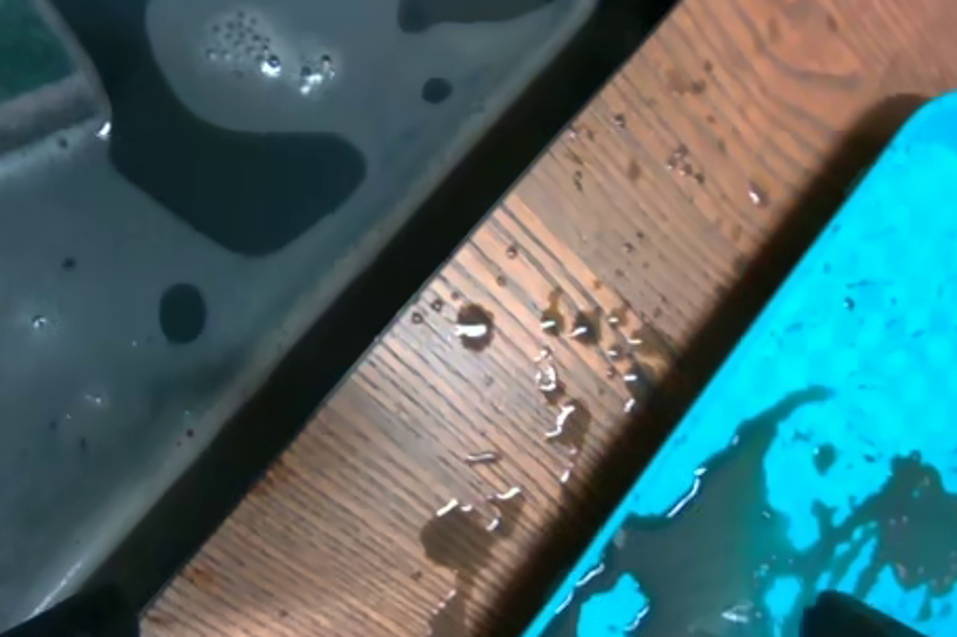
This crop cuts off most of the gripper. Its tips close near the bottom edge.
Exercise: find the lateral displacement from the fingertips to the turquoise tray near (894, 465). I need it in cm. Answer in a sentence.
Answer: For the fingers to line up with the turquoise tray, the hand should shift 16.5cm to the right.
If the end effector travels 30cm straight along where it's pointed, does it stop short of the turquoise tray? Write 1 for yes and 0 for no.
Answer: 0
